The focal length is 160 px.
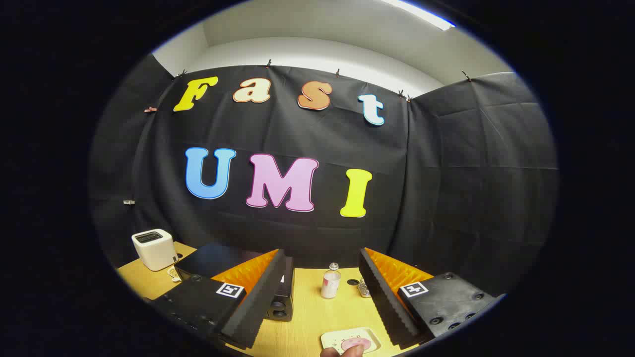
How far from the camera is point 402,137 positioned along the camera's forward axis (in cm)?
97.9

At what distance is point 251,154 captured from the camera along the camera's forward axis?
78.3 centimetres

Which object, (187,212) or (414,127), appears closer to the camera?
(187,212)

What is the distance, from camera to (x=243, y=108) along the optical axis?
2.477 feet

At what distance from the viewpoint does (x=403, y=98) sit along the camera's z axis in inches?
38.42

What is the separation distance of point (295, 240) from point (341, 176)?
18.99 inches

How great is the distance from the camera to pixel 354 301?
0.467m

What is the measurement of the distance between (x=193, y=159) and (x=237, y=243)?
603 mm

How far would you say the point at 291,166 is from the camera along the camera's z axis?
832 millimetres

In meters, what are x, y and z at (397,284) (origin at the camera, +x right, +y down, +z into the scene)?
(0.046, 0.070, 0.073)

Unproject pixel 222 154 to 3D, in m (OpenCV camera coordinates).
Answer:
(-0.532, -0.186, 0.747)

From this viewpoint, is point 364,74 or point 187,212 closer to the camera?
point 187,212

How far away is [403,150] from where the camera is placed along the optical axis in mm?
983

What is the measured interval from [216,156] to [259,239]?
570 mm

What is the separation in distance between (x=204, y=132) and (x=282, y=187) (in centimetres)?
60.2

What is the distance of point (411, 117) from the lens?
976 mm

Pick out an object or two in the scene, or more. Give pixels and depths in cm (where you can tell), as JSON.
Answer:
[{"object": "tray", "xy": [350, 340]}, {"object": "white toaster", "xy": [154, 249]}, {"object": "wooden table", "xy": [312, 317]}, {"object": "toaster oven", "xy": [215, 259]}, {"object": "small bottle", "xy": [331, 281], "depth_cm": 46.2}]
